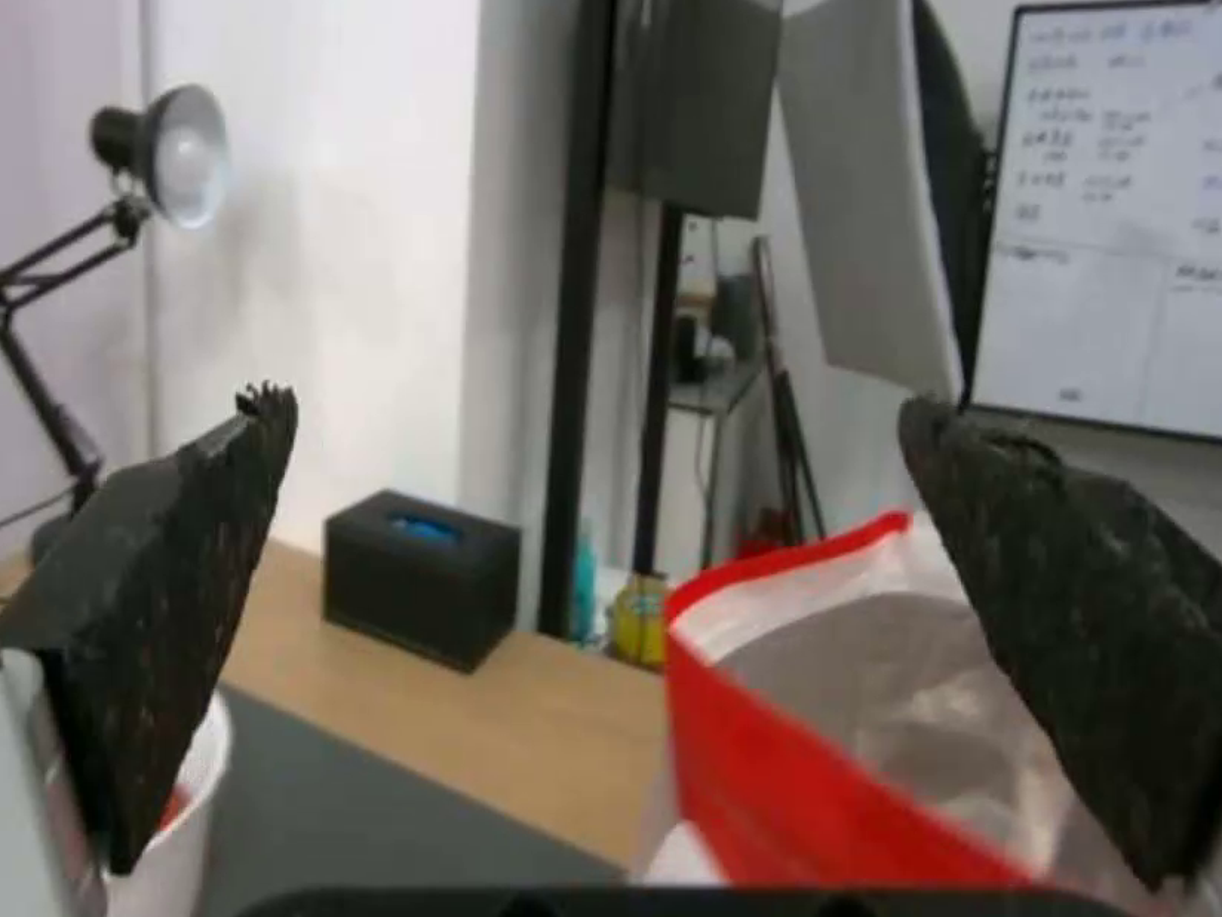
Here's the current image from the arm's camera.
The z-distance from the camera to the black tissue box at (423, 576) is 0.786 m.
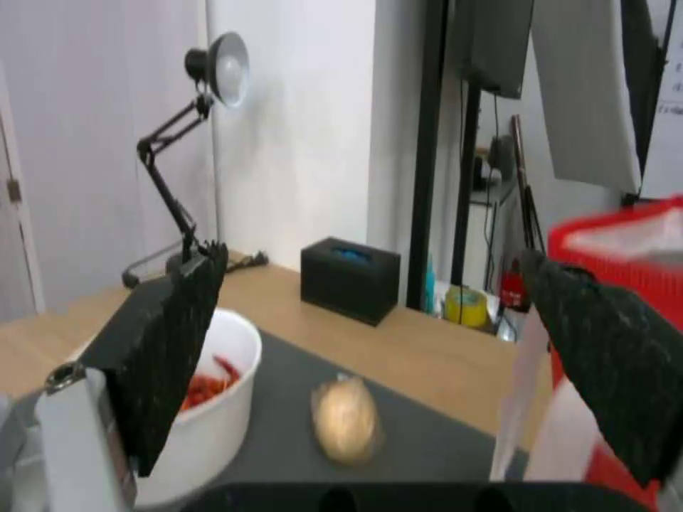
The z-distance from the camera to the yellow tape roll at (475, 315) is 1.012 m.
